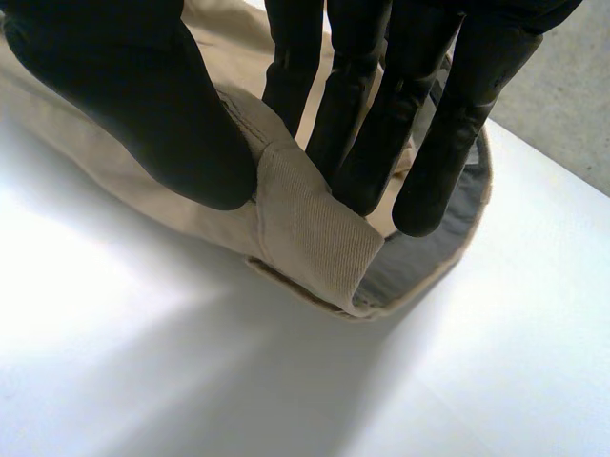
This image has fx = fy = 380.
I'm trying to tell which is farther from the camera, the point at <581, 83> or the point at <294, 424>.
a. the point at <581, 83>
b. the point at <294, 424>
a

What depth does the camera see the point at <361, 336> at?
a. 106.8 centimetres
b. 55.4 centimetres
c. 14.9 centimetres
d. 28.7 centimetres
d

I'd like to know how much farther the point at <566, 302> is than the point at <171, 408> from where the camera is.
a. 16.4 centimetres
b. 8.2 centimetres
a

